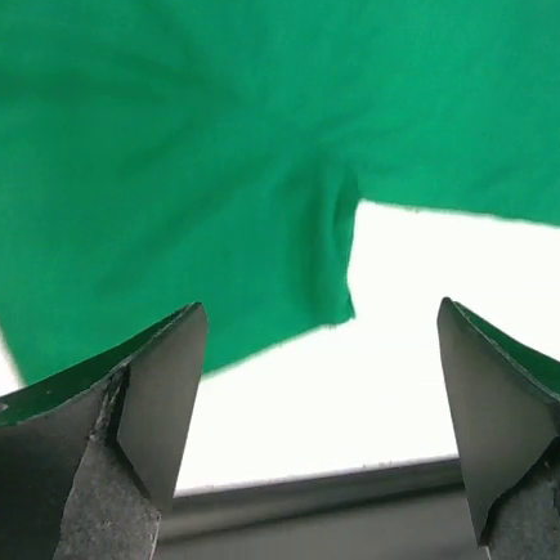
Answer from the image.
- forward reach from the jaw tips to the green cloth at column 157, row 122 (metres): 0.10
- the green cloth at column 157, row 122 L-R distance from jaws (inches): 3 to the left
